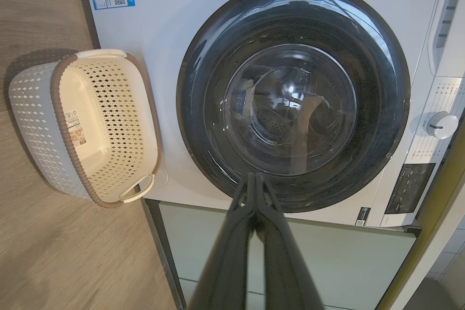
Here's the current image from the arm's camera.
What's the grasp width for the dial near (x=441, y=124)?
I'd estimate 5.7 centimeters.

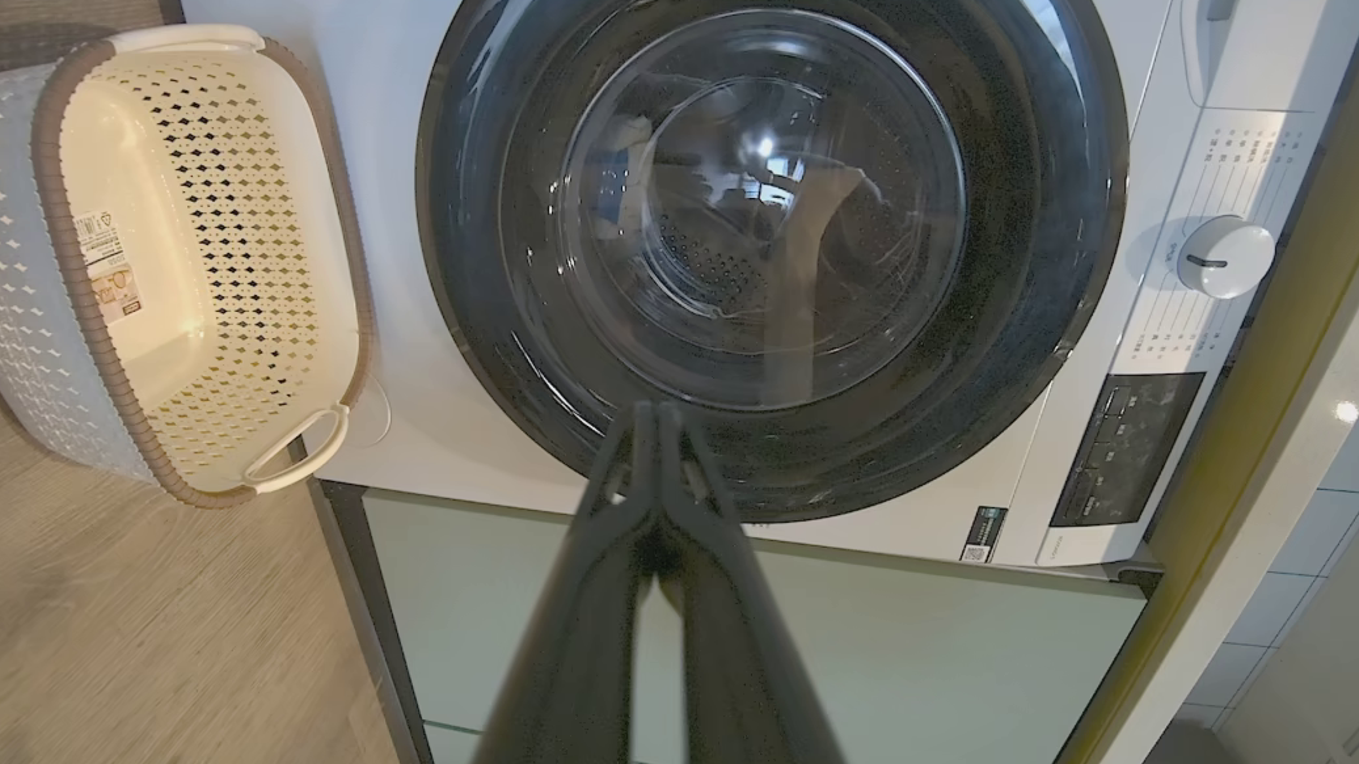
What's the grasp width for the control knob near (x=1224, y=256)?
I'd estimate 5.6 centimeters.

